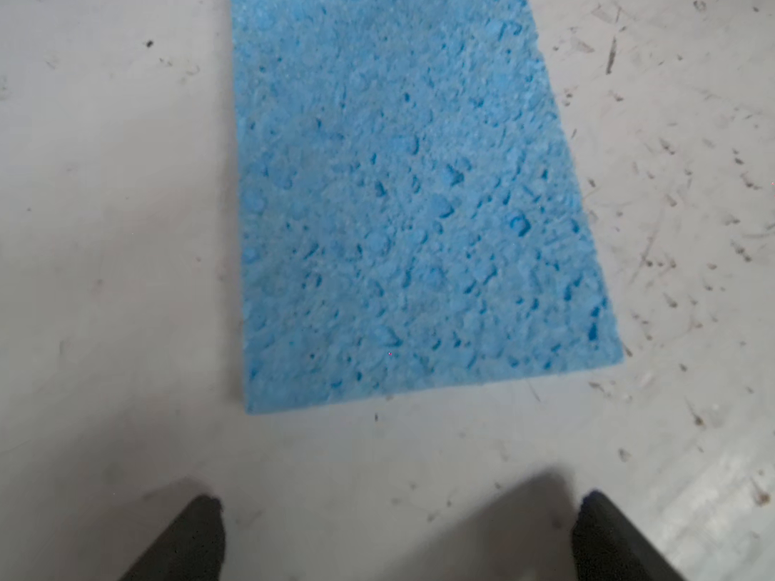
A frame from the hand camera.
Query: The light-blue sponge at column 423, row 275 is the target. How far do I shift sideways and vertically to align?
Result: right 0.6 centimetres and up 3.6 centimetres
Query: How much approach distance remains between the fingertips and the light-blue sponge at column 423, row 275?
Result: 2.5 centimetres
